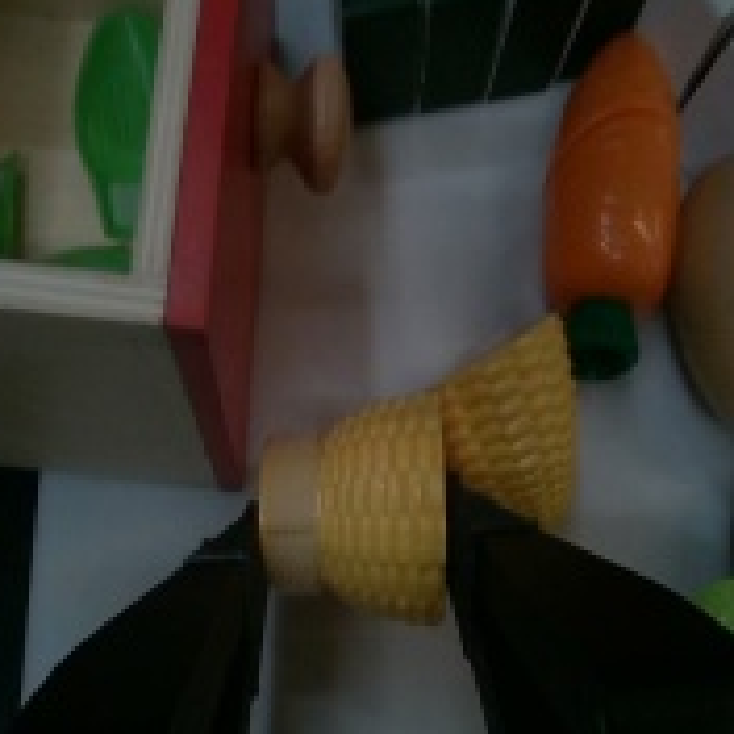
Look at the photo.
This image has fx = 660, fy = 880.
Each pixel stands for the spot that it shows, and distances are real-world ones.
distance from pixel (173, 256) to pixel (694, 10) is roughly one hundred fifty millimetres
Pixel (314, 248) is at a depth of one hundred eighty-seven millimetres.
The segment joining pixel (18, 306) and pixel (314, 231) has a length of one hundred eight millimetres.
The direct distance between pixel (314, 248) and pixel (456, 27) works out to fifty-seven millimetres.
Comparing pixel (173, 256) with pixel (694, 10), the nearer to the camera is pixel (173, 256).
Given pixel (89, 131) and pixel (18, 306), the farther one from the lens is pixel (89, 131).
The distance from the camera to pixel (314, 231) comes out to one hundred eighty-nine millimetres.
